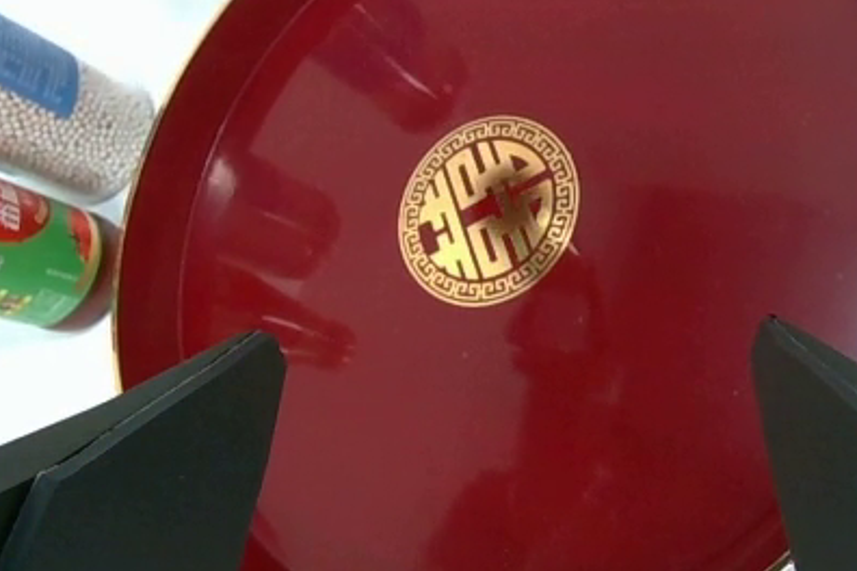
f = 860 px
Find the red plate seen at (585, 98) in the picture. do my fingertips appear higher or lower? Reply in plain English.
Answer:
The fingertips are lower in the picture.
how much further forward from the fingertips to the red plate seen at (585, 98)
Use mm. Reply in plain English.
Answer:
145 millimetres more.
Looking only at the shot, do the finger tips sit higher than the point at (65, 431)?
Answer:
Yes.
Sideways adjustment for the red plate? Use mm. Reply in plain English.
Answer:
Should be 21 millimetres to the right.
